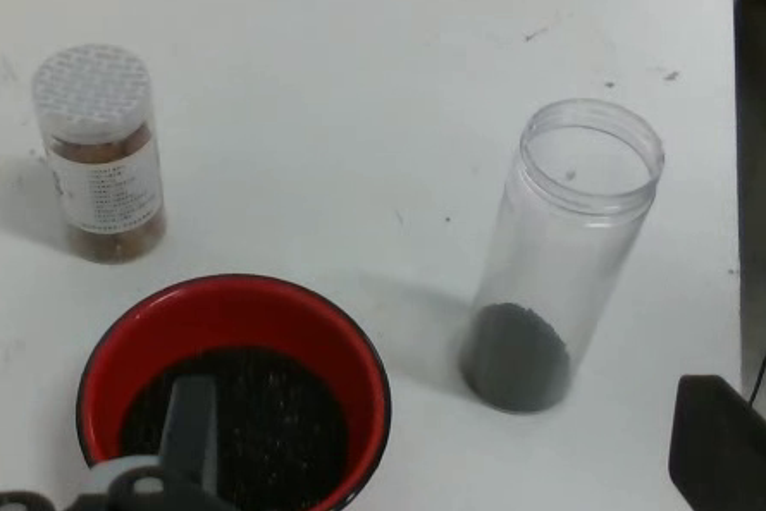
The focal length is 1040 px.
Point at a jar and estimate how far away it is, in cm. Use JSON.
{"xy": [92, 92], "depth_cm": 56.2}
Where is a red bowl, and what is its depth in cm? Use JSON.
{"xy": [233, 308], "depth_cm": 56.8}
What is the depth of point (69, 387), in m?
0.59
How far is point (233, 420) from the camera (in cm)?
53.9
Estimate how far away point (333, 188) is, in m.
0.68
